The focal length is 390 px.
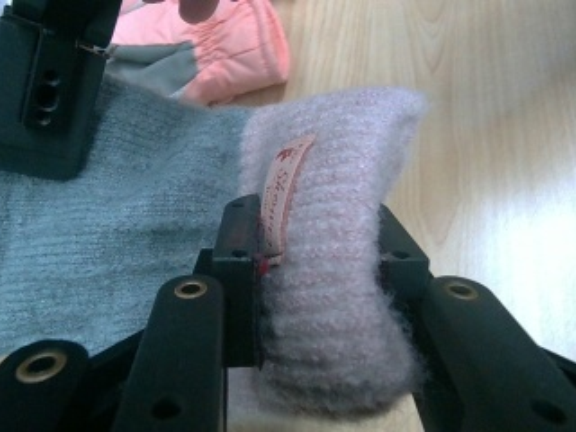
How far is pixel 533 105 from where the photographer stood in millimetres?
253

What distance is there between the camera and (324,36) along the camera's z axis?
317mm

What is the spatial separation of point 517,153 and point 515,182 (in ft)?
0.065

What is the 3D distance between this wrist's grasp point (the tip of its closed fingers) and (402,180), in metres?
0.161

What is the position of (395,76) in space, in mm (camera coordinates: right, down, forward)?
(77, -101, 286)

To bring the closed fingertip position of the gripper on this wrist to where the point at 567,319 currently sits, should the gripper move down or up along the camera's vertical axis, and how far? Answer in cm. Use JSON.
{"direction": "down", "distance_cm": 4.5}

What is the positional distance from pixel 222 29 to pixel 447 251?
21.9 cm

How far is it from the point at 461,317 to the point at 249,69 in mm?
252

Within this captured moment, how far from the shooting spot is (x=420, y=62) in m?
0.286

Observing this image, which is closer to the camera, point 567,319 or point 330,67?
point 567,319

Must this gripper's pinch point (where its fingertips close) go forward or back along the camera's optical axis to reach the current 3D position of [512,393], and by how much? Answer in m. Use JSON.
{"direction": "back", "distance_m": 0.063}

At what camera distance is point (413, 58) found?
28.8cm

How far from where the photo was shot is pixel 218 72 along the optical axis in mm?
285

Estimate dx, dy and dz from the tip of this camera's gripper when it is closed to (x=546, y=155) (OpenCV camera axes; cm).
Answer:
(15.0, -4.3, 12.6)

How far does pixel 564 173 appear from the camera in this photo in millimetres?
233

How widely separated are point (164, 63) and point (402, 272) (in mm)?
282

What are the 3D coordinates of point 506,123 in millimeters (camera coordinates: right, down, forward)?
(137, -58, 253)

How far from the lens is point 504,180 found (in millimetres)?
240

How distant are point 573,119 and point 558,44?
2.32 inches

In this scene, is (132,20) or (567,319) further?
(132,20)

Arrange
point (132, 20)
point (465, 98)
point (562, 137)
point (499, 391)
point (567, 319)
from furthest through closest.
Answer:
point (132, 20), point (465, 98), point (562, 137), point (567, 319), point (499, 391)

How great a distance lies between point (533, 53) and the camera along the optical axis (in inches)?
10.51

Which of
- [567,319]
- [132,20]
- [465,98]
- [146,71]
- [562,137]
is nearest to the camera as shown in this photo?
[567,319]

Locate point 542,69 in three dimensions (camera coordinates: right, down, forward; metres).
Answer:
(0.165, -0.095, 0.261)

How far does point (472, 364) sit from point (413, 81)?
26.0 centimetres

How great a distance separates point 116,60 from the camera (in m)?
0.316

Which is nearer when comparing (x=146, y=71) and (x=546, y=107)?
(x=546, y=107)
